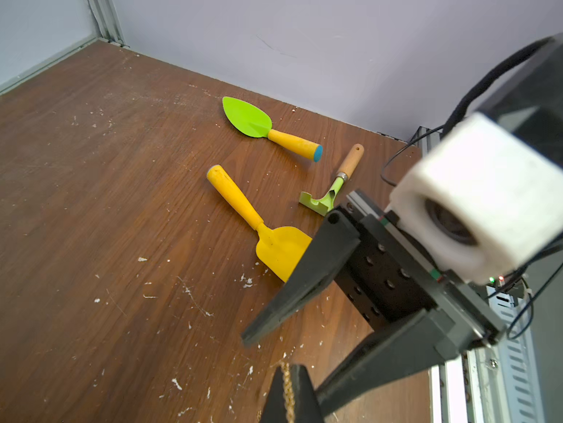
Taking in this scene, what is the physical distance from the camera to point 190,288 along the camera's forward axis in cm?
28.3

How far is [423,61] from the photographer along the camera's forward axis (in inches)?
18.04

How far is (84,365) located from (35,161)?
29.0cm

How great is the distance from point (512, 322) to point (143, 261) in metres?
0.473

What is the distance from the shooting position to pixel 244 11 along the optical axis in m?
0.492

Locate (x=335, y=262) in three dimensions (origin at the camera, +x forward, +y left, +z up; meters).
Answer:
(0.130, -0.029, -0.026)

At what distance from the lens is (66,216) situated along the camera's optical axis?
314 millimetres

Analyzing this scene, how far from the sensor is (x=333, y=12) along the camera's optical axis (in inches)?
17.78

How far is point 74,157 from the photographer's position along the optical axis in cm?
37.1

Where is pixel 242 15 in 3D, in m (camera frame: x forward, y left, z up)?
(0.496, 0.074, 0.353)

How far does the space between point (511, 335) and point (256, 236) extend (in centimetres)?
34.8

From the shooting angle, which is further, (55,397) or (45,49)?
(45,49)

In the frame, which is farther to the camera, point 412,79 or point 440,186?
point 412,79

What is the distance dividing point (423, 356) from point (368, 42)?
51.3 centimetres

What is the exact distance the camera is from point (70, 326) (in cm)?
24.7

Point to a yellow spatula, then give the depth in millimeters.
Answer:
(239, 202), 335 millimeters

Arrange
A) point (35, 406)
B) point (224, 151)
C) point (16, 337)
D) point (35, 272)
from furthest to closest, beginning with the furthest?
point (224, 151) > point (35, 272) > point (16, 337) > point (35, 406)

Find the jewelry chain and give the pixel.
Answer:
(288,395)

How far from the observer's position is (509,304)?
12.45 inches
